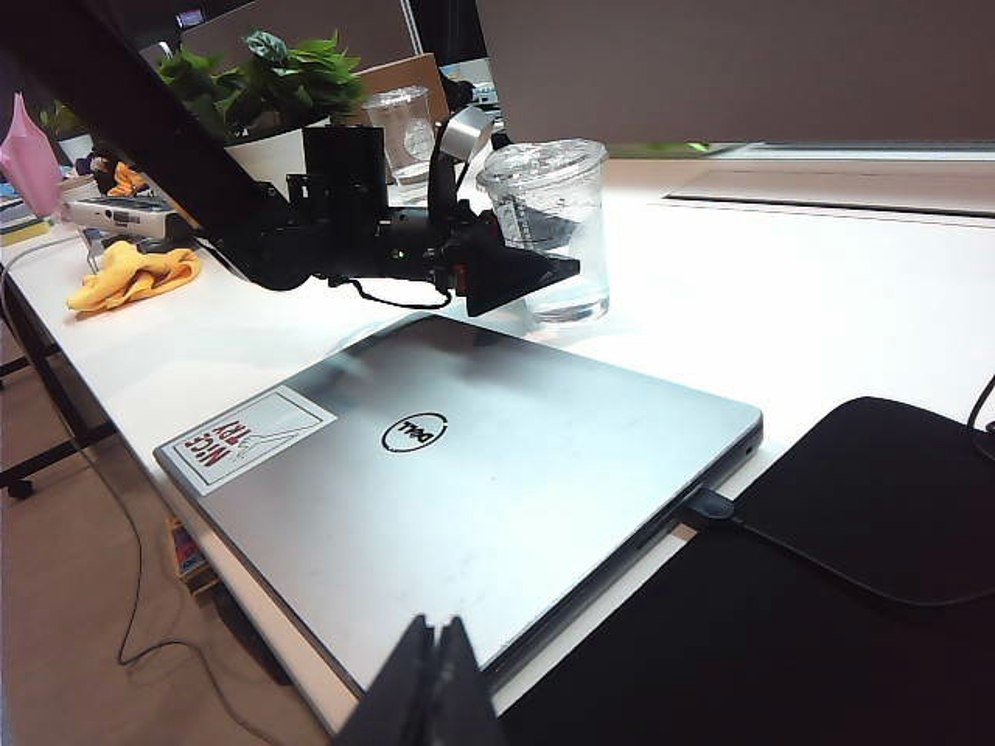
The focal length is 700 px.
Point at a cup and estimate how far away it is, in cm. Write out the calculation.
Position in the image: (398, 109)
Edges: (394, 91), (408, 191)
Apparent size = sqrt((408 - 394)**2 + (191 - 91)**2) = 101 px
Actual size ~ 13.4 cm
Depth = focal length * actual size / apparent size = 700 * 13.4 / 101 = 92.9 cm
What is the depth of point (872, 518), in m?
0.295
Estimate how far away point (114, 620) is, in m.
1.565
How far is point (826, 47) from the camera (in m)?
0.693
